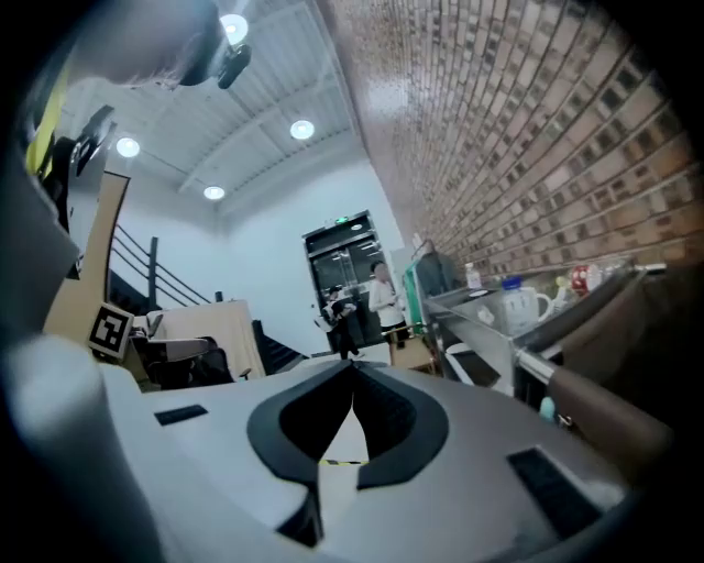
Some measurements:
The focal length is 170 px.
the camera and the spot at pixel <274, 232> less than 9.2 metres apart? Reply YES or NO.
YES
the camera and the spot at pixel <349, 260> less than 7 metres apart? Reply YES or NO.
YES
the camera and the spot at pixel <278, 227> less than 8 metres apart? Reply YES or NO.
YES
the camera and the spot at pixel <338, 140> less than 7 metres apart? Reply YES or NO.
YES
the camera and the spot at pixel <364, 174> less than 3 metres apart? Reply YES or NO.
NO
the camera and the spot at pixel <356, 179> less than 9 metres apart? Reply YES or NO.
YES
